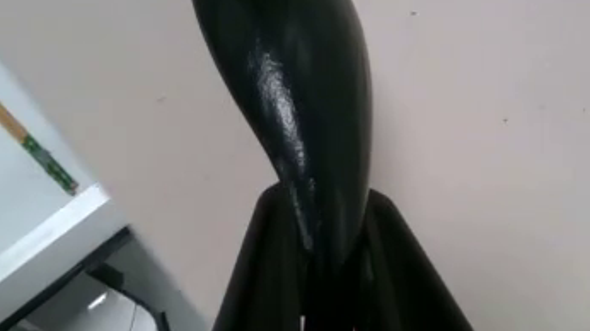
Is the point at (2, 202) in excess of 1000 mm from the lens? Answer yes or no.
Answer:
No
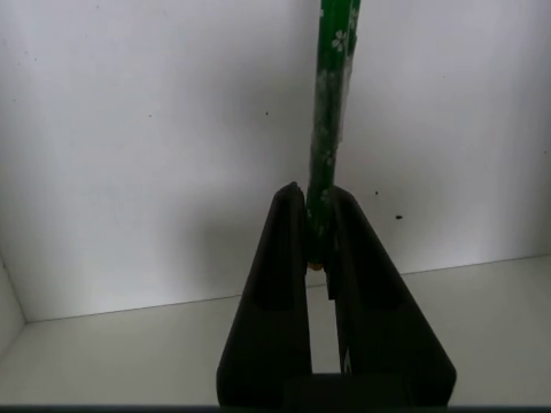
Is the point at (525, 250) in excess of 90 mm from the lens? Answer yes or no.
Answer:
Yes
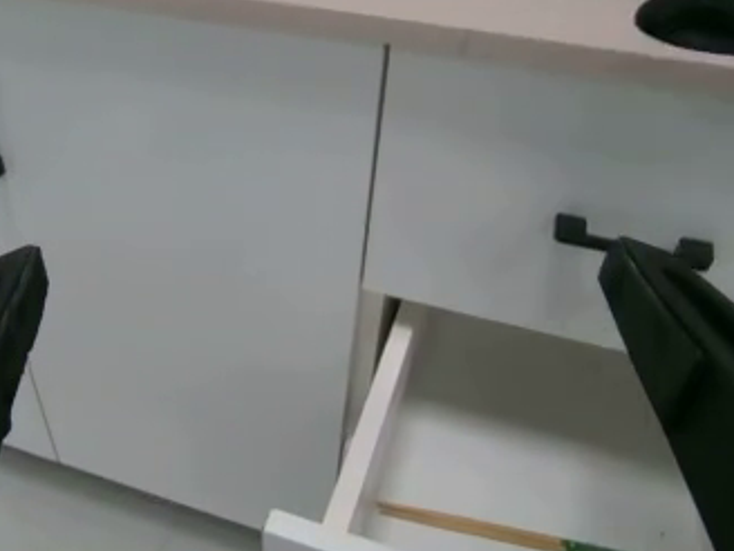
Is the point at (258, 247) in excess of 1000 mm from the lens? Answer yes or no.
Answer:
No
